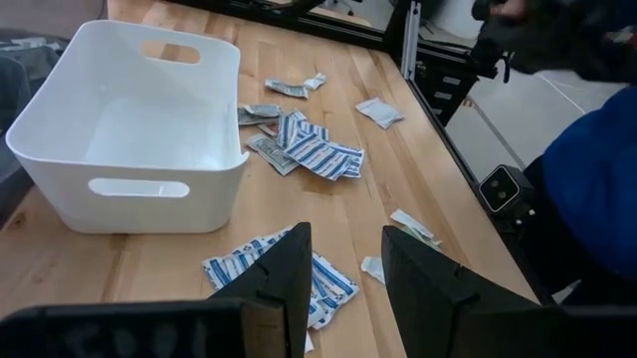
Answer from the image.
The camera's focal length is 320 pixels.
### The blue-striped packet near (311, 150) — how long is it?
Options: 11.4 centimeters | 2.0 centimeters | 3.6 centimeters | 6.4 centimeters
6.4 centimeters

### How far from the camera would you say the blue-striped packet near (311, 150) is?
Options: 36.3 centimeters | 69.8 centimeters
36.3 centimeters

